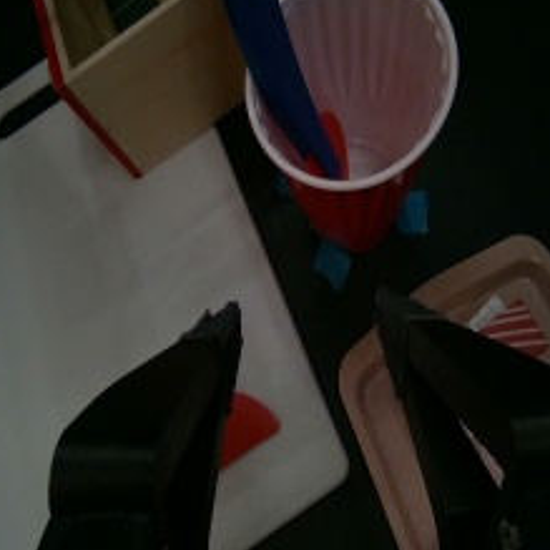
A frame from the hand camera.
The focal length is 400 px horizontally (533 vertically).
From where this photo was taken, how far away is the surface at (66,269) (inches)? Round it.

Approx. 12 inches

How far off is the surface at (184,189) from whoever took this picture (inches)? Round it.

Approx. 12 inches

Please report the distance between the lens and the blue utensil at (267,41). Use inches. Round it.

Approx. 7 inches

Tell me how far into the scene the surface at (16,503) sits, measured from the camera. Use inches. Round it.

Approx. 11 inches

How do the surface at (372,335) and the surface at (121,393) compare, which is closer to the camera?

The surface at (121,393)

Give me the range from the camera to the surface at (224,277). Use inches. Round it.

Approx. 11 inches

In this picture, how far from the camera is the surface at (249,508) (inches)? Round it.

Approx. 10 inches

